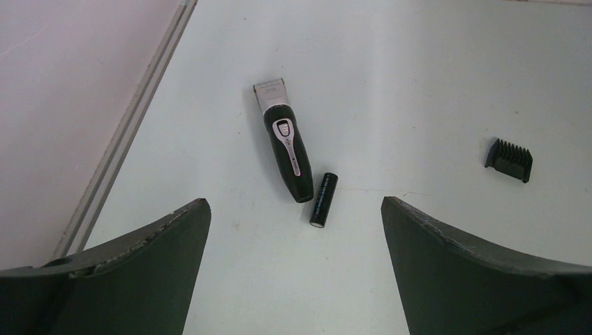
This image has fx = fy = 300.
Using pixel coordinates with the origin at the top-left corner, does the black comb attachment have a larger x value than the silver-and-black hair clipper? yes
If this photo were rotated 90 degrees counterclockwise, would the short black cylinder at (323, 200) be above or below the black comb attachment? below
